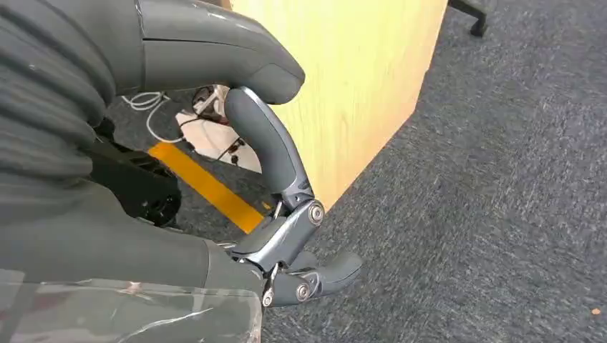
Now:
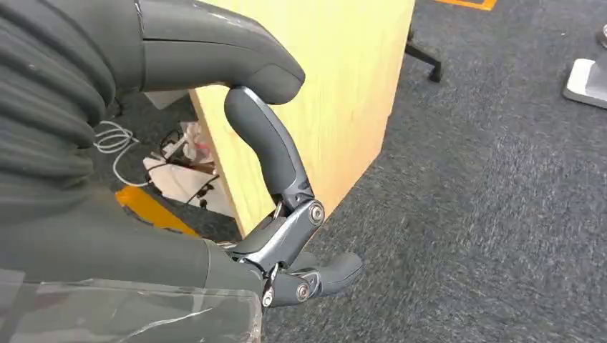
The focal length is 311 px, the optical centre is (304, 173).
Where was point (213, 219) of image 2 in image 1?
[244, 175]
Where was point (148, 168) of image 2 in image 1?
[181, 124]
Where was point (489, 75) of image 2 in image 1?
[540, 28]
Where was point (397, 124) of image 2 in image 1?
[433, 82]
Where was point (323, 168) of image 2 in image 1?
[356, 124]
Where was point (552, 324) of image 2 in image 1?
[589, 289]
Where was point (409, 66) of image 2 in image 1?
[449, 19]
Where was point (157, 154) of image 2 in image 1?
[189, 111]
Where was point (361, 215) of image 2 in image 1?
[392, 175]
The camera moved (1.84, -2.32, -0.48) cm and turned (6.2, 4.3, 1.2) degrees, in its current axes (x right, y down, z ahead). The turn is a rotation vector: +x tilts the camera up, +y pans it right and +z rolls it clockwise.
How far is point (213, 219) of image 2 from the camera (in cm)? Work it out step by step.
Same point in image 1: (244, 175)
Lens distortion: small
With the camera's turn undone = (244, 175) rotated by (-6.2, -4.3, -1.2) degrees = (219, 211)
Disparity in y = 211 - 219 = -8 px, too small to triangulate
Estimated depth: about 82.3 cm
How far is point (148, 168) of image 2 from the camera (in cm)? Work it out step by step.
Same point in image 1: (181, 124)
Lens distortion: small
With the camera's turn undone = (181, 124) rotated by (-6.2, -4.3, -1.2) degrees = (154, 160)
Disparity in y = 160 - 168 = -8 px, too small to triangulate
Estimated depth: about 78.4 cm
